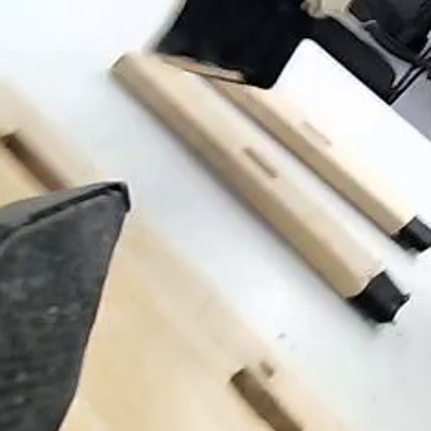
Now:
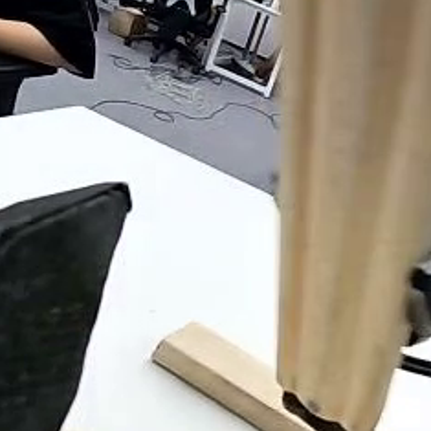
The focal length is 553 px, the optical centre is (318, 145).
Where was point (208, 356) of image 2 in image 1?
[166, 83]
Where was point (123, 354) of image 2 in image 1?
[80, 57]
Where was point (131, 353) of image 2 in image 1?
[88, 58]
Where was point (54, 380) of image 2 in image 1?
on the gripper
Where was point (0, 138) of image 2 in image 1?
out of view
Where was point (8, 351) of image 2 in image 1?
on the gripper
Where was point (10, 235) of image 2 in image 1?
on the gripper
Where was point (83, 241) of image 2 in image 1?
on the gripper
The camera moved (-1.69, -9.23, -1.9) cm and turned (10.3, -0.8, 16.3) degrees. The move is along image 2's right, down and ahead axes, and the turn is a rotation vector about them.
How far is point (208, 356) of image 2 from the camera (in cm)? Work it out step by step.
Match in image 1: (166, 83)
Lens distortion: small
Without the rotation = (166, 83) rotated by (-10.3, 0.8, -16.3) degrees = (177, 225)
Parallax in y = 225 - 356 = -131 px
Pixels from centre = 225 - 145 = 80 px
Depth = (focal length * move down - pixels from centre * move ahead) / parallax = (553 * (-9.23) - 80 * (-1.9)) / (-131) = (-5104.19 - (-152)) / (-131) = -4952.19 / (-131) = 37.8 cm
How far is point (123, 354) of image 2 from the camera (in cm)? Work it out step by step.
Match in image 1: (80, 57)
Lens distortion: small
Without the rotation = (80, 57) rotated by (-10.3, 0.8, -16.3) degrees = (88, 225)
Parallax in y = 225 - 354 = -129 px
Pixels from centre = 225 - 145 = 80 px
Depth = (focal length * move down - pixels from centre * move ahead) / parallax = (553 * (-9.23) - 80 * (-1.9)) / (-129) = (-5104.19 - (-152)) / (-129) = -4952.19 / (-129) = 38.4 cm
